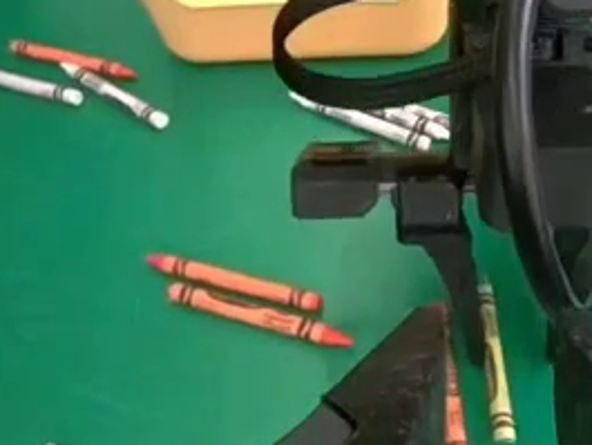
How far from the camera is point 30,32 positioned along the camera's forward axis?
52.1 cm

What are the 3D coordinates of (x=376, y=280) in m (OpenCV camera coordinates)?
(0.040, 0.028, 0.352)

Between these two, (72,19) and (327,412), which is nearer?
(327,412)

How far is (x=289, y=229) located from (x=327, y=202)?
0.106 metres

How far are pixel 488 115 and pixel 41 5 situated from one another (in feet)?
1.298

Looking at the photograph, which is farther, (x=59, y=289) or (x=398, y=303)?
(x=59, y=289)

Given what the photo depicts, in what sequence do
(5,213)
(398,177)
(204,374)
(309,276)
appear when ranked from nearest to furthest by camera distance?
(398,177)
(204,374)
(309,276)
(5,213)

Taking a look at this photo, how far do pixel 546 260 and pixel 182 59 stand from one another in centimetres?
37.1

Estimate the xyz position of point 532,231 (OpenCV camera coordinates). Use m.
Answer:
(0.051, 0.002, 0.150)

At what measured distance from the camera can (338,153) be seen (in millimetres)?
290

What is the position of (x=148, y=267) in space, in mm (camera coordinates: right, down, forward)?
(-69, 22, 378)

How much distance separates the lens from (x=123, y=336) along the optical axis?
353 millimetres

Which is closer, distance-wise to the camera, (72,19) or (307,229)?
(307,229)

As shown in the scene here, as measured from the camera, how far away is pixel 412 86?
239 mm

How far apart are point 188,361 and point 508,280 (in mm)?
152

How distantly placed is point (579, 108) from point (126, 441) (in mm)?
226

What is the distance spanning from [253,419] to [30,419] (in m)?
0.094

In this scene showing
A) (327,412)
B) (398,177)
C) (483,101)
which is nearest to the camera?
(327,412)

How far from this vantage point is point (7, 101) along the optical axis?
47.6cm

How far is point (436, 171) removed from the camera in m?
0.283

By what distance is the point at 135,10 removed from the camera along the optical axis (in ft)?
1.723

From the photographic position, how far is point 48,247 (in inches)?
15.54

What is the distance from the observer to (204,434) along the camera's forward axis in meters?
0.314
